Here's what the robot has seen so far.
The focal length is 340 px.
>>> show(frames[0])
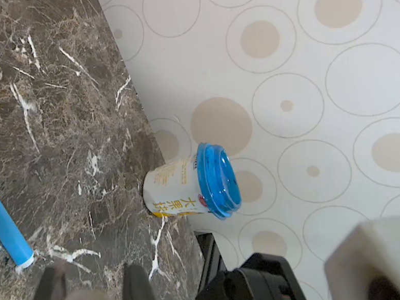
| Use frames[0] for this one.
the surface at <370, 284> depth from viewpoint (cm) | 10.0 |
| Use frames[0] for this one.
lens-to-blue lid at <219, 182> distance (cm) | 47.5 |
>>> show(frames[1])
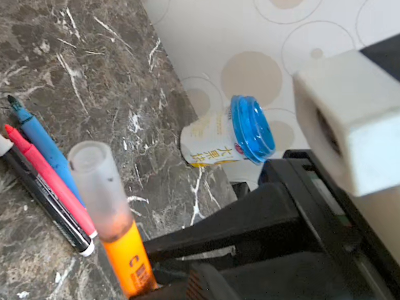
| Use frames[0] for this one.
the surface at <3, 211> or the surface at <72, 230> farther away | surface at <72, 230> |
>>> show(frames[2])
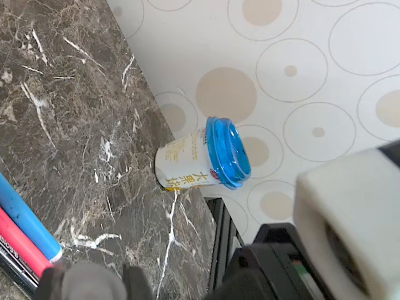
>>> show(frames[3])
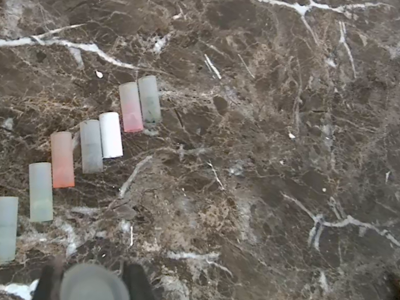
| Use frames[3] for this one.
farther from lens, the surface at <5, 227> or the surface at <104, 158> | surface at <104, 158> |
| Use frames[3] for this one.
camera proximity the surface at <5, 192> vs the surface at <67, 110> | surface at <5, 192> |
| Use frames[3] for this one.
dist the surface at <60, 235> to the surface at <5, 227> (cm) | 4.1 |
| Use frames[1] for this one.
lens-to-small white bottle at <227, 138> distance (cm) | 51.1 |
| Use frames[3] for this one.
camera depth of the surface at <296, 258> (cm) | 36.1 |
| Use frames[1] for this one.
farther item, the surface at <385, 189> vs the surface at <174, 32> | surface at <174, 32> |
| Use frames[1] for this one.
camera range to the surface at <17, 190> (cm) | 25.3 |
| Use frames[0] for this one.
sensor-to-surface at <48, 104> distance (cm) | 34.8 |
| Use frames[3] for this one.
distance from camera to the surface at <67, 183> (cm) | 22.9 |
